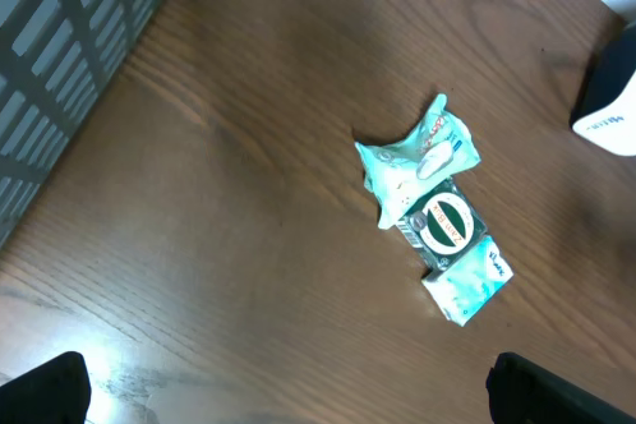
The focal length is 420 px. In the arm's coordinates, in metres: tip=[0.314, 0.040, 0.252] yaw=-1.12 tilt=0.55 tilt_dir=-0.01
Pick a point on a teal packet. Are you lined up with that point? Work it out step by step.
Teal packet: pixel (408, 165)
Spot straight below the gripper: (201, 280)
Offset right in the picture ≈ 0.166 m
Offset up in the picture ≈ 0.100 m
Picture right, in the arm's axes = (cos(yaw), sin(yaw)) = (cos(-1.12), sin(-1.12)) = (0.436, -0.900)
Picture up, in the arm's axes = (-sin(yaw), cos(yaw)) = (0.900, 0.436)
Move = offset right × picture right + offset up × picture up = 0.166 × (0.436, -0.900) + 0.100 × (0.900, 0.436) = (0.162, -0.106) m
Target = tip + move = (0.314, 0.040) + (0.162, -0.106) = (0.476, -0.066) m
Distance to move = √(0.162² + (-0.106)²) = 0.194 m
Lined up (within 0.02 m)? 0.194 ≥ 0.02, so no
